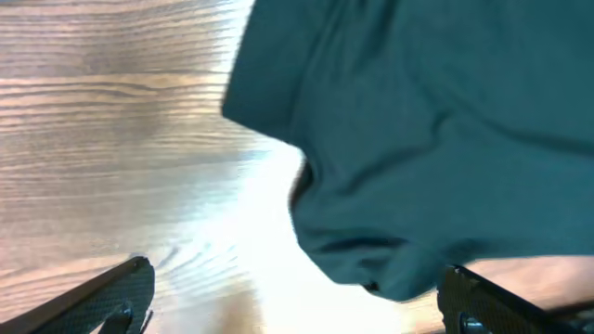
Relative to the end effector, the sleeve at column 419, row 139 falls on the right.
Moving straight along its axis, the tool tip reaches the level of the sleeve at column 419, row 139 after 20.8 cm.
